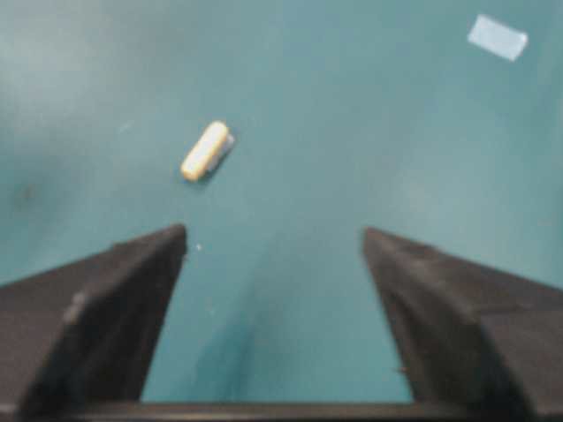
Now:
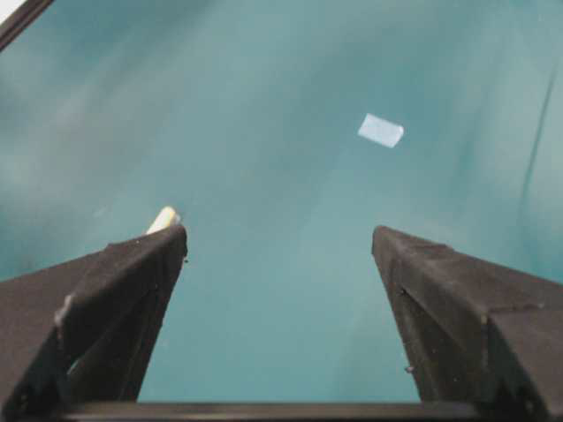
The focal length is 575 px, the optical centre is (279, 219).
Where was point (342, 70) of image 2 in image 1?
out of view
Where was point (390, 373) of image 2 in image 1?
hidden
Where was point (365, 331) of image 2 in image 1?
hidden
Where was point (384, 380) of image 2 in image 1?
hidden
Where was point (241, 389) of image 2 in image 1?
[321, 390]
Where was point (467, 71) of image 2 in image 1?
out of view
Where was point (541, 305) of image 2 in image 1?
on the gripper
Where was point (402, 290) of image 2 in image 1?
on the gripper
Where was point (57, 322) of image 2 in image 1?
on the gripper
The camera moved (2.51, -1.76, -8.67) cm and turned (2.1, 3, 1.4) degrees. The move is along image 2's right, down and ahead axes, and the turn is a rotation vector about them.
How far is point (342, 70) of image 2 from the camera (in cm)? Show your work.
Match in image 1: out of view, so can't triangulate
Depth ≈ 38.9 cm
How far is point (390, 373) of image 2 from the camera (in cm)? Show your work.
Match in image 1: hidden, so can't triangulate
Depth ≈ 31.7 cm
